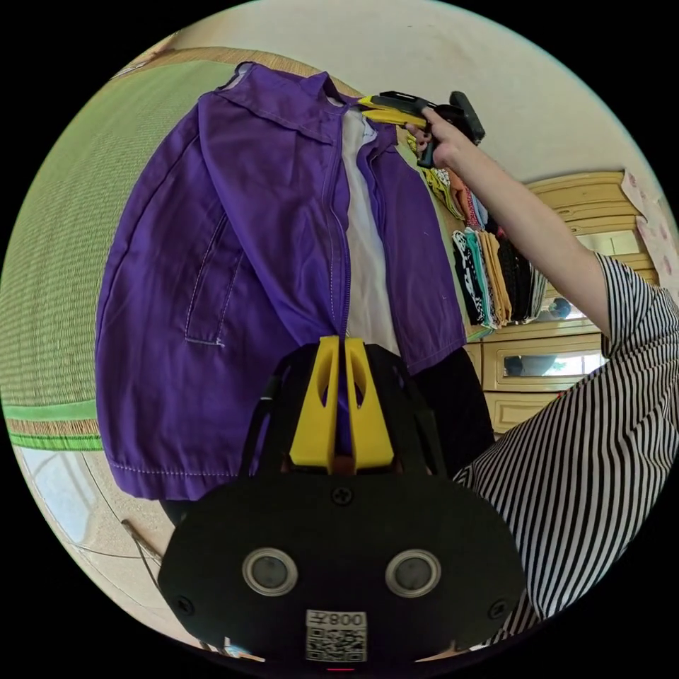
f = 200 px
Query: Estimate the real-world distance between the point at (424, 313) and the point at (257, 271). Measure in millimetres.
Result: 297 mm.
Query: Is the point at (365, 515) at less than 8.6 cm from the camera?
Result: Yes.
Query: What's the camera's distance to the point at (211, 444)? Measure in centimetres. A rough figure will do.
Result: 13 cm.
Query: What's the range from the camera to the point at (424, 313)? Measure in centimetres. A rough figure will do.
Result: 35 cm.
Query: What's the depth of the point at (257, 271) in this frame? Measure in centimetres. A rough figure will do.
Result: 15 cm.
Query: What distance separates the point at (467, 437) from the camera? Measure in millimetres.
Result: 336 mm.
